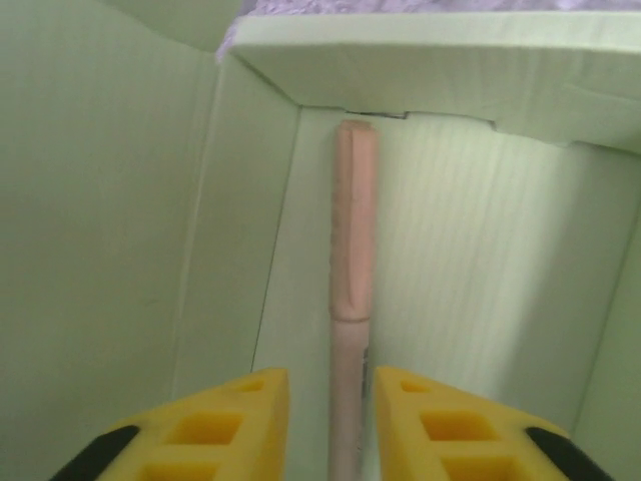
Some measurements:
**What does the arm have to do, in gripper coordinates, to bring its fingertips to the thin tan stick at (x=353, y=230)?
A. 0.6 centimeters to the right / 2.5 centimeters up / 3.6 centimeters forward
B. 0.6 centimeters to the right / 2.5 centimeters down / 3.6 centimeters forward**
A.

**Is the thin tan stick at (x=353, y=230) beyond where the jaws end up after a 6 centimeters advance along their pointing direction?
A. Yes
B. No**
B.

